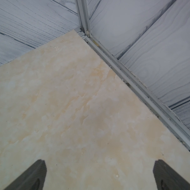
Q1. Need depth of the counter at (67, 107) from the camera. Round it. Reply in plain English.
A1. Its depth is about 28 centimetres.

Q2. From this vantage point, how far off is the spot at (103, 38)? Round it. Reply in plain English.
A2. It's 40 centimetres away.

Q3. Give the depth of the spot at (14, 47) relative to the camera. Round it. Reply in plain English.
A3. 39 centimetres or so.

Q4. The spot at (103, 38) is how far from the spot at (14, 47)? Round it. Reply in plain English.
A4. Around 31 centimetres, point to point.

Q5. What distance is the spot at (18, 134) from the camera at? Round it. Reply in plain English.
A5. Roughly 26 centimetres from the viewpoint.

